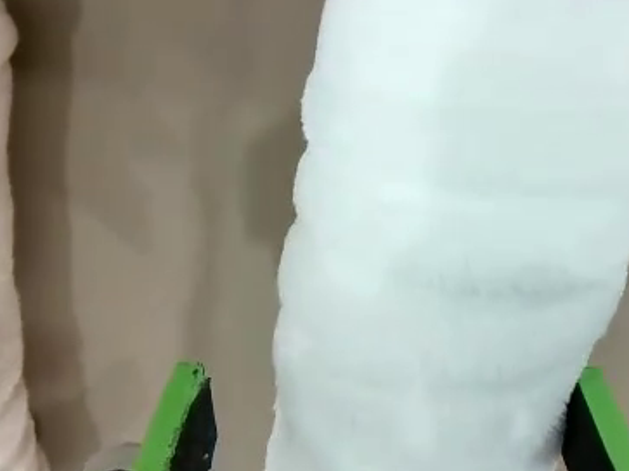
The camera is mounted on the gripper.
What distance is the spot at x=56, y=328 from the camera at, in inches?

8.5 inches

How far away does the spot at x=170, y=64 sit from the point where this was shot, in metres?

0.174 metres

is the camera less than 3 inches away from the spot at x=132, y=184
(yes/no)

no

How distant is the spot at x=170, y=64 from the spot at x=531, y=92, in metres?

0.116 metres

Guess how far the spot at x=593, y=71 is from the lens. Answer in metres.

0.087 metres

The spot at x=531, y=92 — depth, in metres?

0.089 metres

